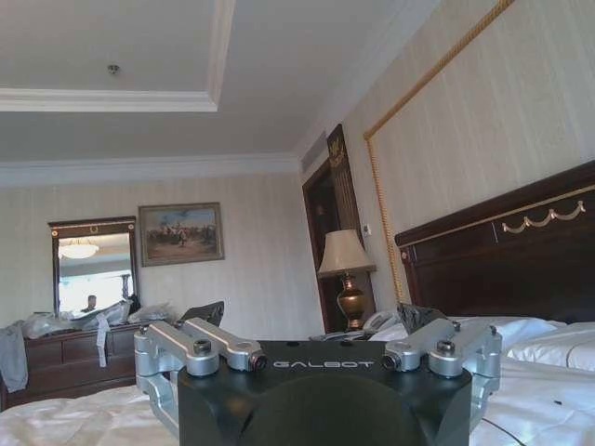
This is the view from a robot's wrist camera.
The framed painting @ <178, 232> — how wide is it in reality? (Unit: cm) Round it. ~80cm
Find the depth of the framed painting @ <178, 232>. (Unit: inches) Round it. ~146in
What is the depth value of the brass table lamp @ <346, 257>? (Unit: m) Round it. ~2.61m
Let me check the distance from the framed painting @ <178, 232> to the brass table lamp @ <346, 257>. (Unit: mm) ~1907mm
